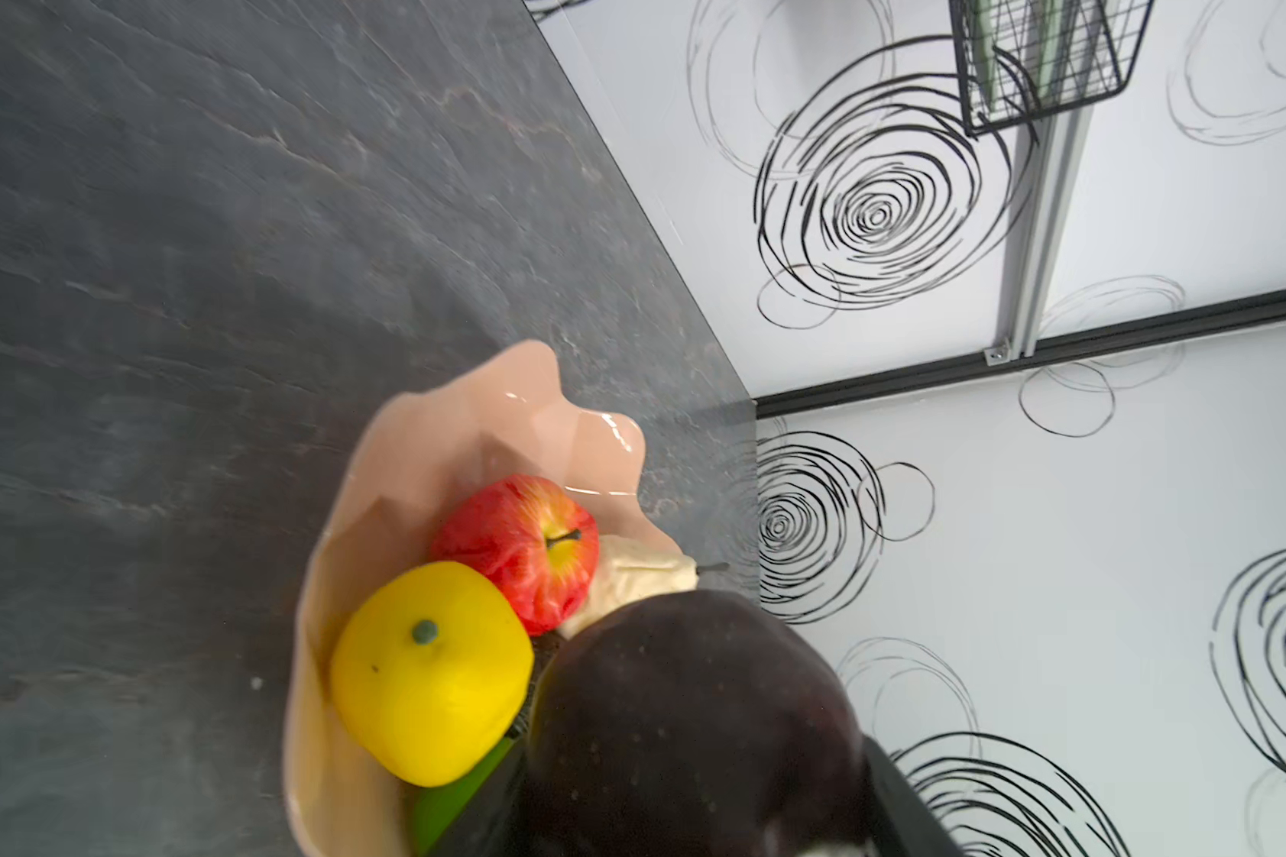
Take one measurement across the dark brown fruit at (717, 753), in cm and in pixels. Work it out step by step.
Real size: about 5.0 cm
Edges: (527, 753), (862, 753)
Size in the image = 862 - 527 = 335 px
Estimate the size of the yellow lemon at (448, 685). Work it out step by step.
Real size: about 6.3 cm
Edges: (363, 604), (501, 735)
Size in the image = sqrt((501 - 363)^2 + (735 - 604)^2) = 190 px
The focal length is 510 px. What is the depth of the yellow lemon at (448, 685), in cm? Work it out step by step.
Distance from the camera = focal length * real size / size in the image = 510 * 6.3 / 190 = 16.9 cm
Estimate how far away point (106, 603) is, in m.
0.15
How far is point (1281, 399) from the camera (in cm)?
66.7
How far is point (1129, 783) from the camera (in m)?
0.59
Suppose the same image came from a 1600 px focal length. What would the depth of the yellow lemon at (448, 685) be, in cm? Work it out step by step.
Distance from the camera = focal length * real size / size in the image = 1600 * 6.3 / 190 = 53.1 cm
